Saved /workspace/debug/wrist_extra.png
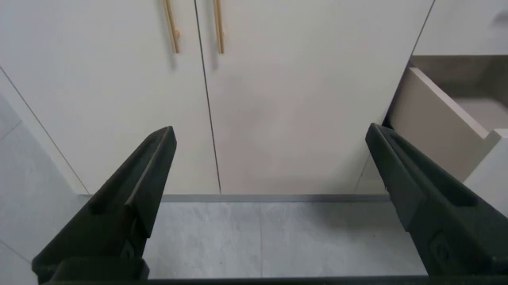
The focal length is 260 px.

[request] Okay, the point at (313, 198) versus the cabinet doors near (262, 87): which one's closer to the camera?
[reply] the cabinet doors near (262, 87)
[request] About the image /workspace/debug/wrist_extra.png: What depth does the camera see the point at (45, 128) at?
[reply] approximately 60.5 centimeters
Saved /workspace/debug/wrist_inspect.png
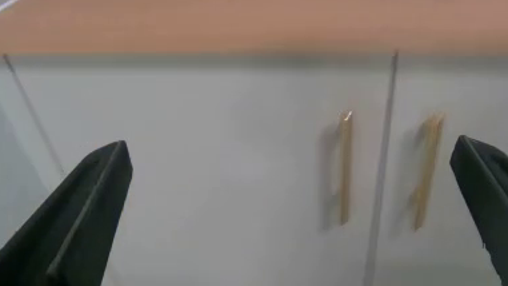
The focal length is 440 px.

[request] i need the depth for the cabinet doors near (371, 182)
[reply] approximately 47.8 centimeters
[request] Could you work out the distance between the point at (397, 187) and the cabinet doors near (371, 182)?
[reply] approximately 3.0 centimeters
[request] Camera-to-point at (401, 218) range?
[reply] approximately 50.7 centimeters
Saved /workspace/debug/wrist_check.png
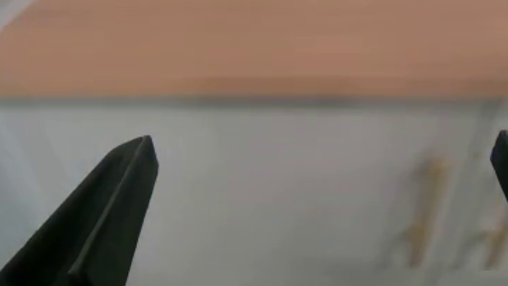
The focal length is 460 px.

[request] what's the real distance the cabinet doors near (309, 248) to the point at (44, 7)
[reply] approximately 35.9 centimeters
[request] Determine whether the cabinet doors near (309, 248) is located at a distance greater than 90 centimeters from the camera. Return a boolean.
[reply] false
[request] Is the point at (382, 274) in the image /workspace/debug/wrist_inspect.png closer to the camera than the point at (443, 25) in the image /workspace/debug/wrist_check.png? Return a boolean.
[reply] false
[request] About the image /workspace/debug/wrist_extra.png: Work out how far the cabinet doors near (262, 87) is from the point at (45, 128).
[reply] approximately 51.4 centimeters
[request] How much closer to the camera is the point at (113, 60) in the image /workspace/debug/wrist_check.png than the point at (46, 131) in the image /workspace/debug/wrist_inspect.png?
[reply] 12.9 centimeters
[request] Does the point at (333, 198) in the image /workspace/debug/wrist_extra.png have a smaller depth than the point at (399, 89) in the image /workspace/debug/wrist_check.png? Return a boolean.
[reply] false
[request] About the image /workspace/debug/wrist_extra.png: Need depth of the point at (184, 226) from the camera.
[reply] approximately 83.0 centimeters
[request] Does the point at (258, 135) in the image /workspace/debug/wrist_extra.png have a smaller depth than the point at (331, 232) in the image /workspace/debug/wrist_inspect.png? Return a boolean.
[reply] false
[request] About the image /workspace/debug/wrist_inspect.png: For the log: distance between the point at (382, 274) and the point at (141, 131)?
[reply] approximately 36.5 centimeters
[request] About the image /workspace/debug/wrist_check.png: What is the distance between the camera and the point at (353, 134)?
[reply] approximately 37.2 centimeters
